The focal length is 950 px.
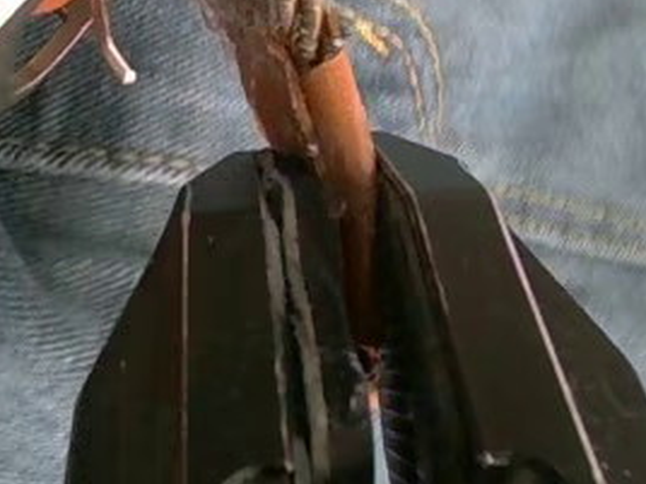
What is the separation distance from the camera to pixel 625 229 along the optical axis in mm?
232

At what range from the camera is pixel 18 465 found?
13.7cm

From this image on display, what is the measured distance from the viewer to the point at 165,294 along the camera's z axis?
70 millimetres

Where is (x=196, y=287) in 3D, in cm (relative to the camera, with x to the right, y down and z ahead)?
(-1.0, 0.3, 7.1)

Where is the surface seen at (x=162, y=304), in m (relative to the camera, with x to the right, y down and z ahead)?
(-0.012, 0.005, 0.069)

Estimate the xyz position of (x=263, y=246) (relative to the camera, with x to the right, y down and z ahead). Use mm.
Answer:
(-5, 0, 74)

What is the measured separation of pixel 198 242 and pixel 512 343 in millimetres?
25

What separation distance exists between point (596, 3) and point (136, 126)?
13.4cm

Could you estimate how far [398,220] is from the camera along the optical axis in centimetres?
7.7

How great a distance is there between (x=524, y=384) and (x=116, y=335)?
28 millimetres

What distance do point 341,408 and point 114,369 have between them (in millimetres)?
16

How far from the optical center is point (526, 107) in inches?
8.50

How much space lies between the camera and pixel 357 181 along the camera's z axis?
0.271ft

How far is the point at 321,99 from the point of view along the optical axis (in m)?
0.081

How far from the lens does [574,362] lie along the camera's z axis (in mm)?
67

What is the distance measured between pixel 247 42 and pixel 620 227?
0.538 ft

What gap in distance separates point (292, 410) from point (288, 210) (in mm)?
20

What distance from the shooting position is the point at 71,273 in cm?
14.0
